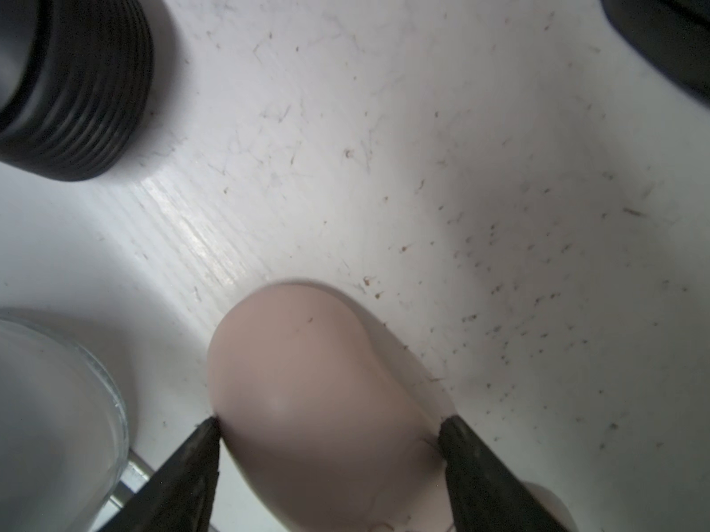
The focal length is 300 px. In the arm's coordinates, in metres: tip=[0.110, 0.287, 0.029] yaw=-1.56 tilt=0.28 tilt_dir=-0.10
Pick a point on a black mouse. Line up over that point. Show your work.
Black mouse: pixel (25, 83)
Spot straight below the gripper: (332, 389)
Error right in the image ≈ -0.070 m
Error up in the image ≈ 0.092 m
Image right, in the arm's axes = (cos(yaw), sin(yaw)) = (cos(-1.56), sin(-1.56)) = (0.011, -1.000)
Image up, in the arm's axes = (-sin(yaw), cos(yaw)) = (1.000, 0.011)
Move = error right × image right + error up × image up = -0.070 × (0.011, -1.000) + 0.092 × (1.000, 0.011) = (0.091, 0.071) m
New position = tip + move = (0.110, 0.287) + (0.091, 0.071) = (0.201, 0.358) m
Length of the move = √(0.091² + 0.071²) = 0.115 m
Already lined up (within 0.02 m)? 0.115 ≥ 0.02, so no
